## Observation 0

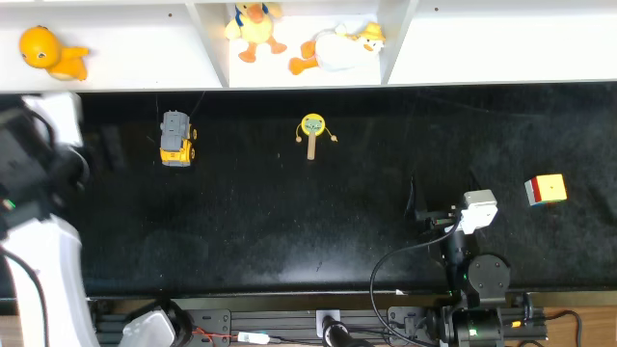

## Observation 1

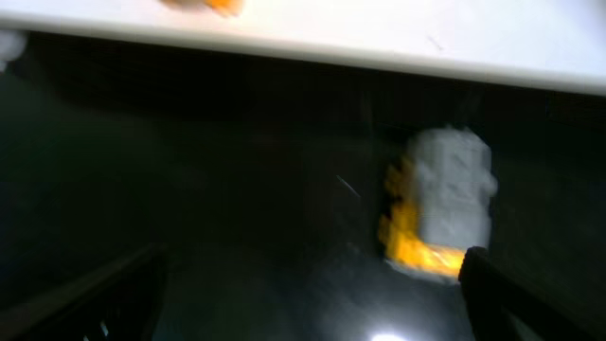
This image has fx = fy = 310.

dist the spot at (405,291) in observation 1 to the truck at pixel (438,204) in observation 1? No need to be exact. 9 cm
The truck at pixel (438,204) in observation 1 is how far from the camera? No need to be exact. 21 cm
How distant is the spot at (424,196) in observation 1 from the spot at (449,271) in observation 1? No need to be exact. 6 cm
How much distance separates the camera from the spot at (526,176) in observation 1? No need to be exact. 28 cm
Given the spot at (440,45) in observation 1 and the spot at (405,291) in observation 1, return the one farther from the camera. The spot at (405,291) in observation 1
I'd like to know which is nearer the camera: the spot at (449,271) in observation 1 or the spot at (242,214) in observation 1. The spot at (449,271) in observation 1
